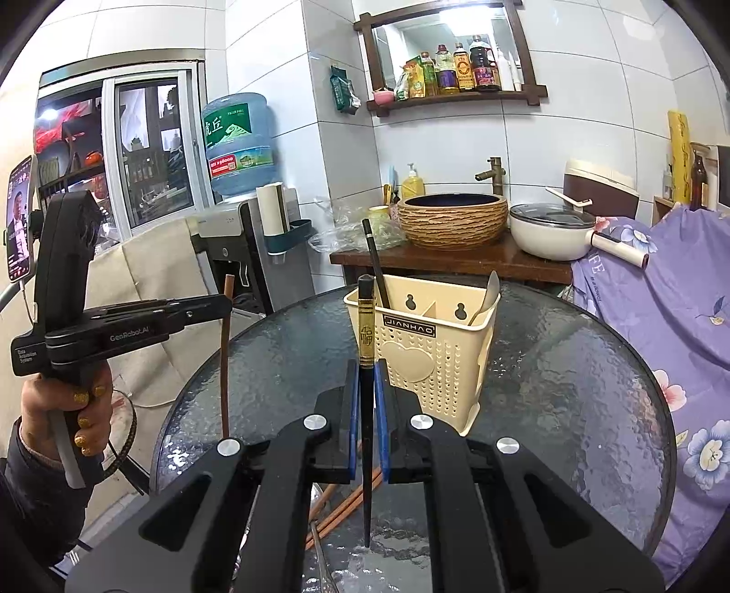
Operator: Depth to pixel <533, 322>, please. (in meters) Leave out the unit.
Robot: 0.446
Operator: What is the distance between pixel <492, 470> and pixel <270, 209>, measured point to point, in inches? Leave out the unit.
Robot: 35.6
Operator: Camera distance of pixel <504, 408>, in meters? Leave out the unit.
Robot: 0.297
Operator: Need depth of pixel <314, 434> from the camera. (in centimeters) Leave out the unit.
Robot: 7.5
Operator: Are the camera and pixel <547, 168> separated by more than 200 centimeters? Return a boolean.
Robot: false
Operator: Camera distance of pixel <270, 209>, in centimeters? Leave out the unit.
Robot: 83.6
